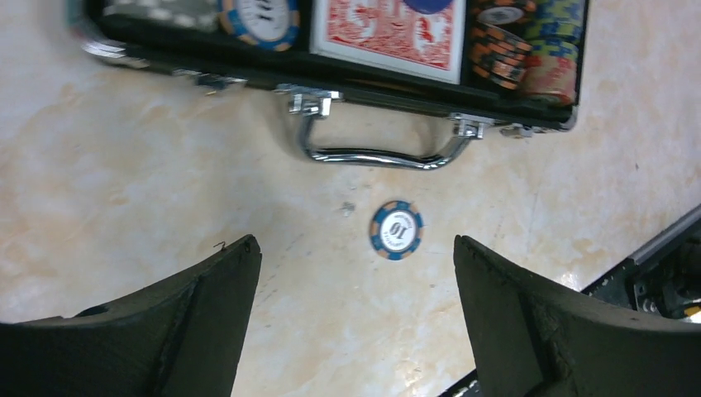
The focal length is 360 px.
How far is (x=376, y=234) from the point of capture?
0.23 meters

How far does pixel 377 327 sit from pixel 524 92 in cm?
18.7

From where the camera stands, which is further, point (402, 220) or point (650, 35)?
point (650, 35)

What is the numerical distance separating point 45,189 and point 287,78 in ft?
0.40

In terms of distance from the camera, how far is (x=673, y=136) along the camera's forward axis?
1.247 ft

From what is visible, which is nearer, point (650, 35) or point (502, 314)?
point (502, 314)

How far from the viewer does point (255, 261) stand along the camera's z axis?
0.14 metres

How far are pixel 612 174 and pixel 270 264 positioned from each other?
1.084 ft

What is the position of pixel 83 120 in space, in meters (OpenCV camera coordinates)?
(-0.127, -0.036, 0.164)

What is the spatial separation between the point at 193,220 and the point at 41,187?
6.5 centimetres

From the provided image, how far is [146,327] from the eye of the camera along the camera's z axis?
0.226 ft

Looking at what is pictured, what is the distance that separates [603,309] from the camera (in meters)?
0.08

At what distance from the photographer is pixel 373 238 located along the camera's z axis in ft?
0.77

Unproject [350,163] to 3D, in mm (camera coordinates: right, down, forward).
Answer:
(-4, -21, 216)

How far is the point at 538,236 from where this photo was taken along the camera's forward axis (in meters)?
0.30

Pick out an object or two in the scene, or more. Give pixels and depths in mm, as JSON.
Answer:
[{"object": "loose blue-and-orange poker chip", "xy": [398, 231], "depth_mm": 239}, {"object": "marbled beige table", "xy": [125, 183], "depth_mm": 173}]

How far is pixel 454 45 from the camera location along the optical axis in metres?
0.21

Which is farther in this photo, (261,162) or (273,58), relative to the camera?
(261,162)
